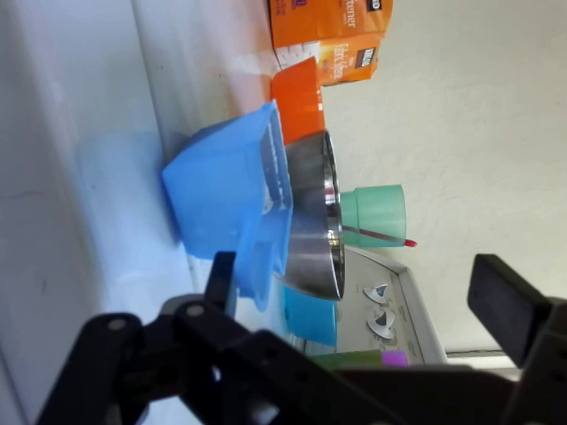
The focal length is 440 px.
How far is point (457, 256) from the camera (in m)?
0.849
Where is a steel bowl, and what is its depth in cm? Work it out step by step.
Pixel: (313, 277)
Opposite edges: (312, 295), (317, 133)
Size in pixels = √((317 - 312)² + (295 - 133)²) = 162 px
Actual size ≈ 10.7 cm
Distance = focal length × actual size / size in pixels = 440 × 10.7 / 162 = 29.1 cm
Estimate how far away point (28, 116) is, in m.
0.119
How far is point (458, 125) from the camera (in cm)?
78.3
